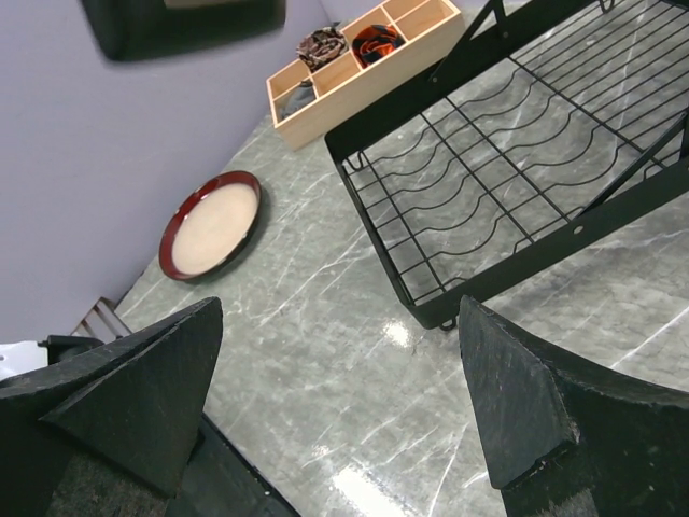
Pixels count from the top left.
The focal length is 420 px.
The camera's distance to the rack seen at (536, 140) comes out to 46 cm.
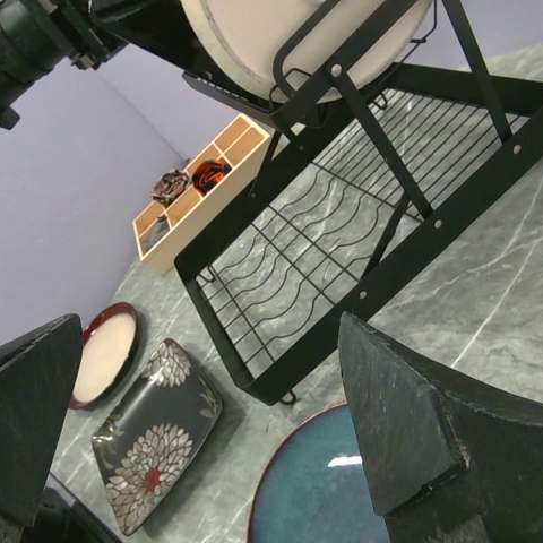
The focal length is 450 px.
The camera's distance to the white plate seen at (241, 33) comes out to 29 cm.
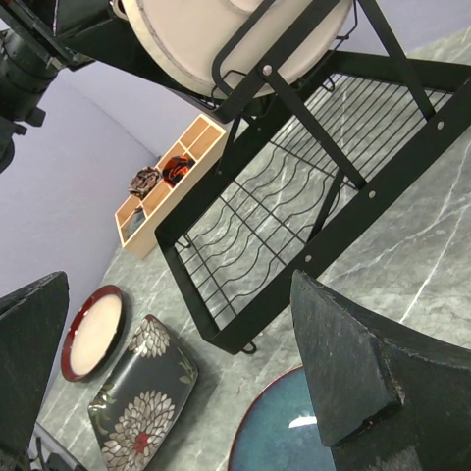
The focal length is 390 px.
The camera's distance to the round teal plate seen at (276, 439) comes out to 39 cm.
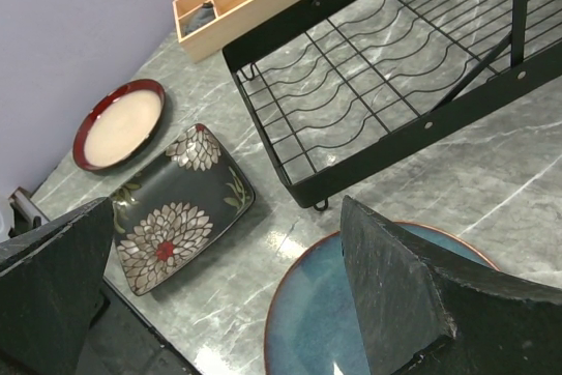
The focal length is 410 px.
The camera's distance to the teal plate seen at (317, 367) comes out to 36 cm.
